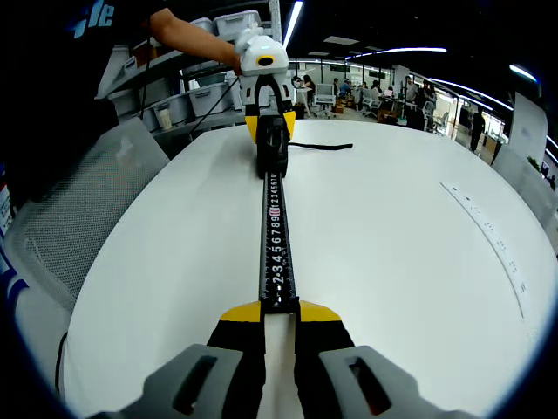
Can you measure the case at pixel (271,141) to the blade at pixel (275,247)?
0.150 m.

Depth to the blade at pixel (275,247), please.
0.160 m.

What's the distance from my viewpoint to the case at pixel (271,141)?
0.238 m.

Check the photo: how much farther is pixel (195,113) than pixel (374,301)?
1.041 m.

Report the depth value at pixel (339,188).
0.239 m.

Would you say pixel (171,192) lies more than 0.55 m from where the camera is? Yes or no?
No.

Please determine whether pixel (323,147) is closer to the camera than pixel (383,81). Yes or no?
Yes.

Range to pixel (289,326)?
0.113 m.

